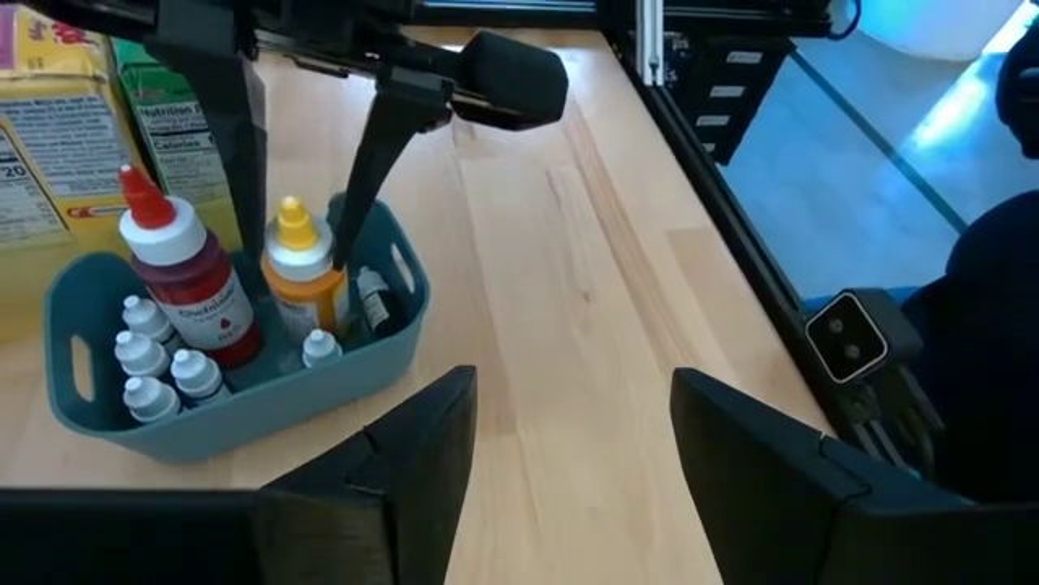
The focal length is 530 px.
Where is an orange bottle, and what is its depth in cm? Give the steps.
Position in the image: (309, 285)
Edge pixels: (268, 283), (331, 260)
Apparent size = sqrt((331 - 268)^2 + (283 - 260)^2) = 67 px
Physical size: about 2.8 cm
Depth = focal length * physical size / apparent size = 530 * 2.8 / 67 = 22.1 cm
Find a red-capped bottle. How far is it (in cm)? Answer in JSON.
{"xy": [182, 260], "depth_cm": 21.8}
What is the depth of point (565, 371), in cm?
31.0
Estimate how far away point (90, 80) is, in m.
0.21
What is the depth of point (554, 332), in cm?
32.5
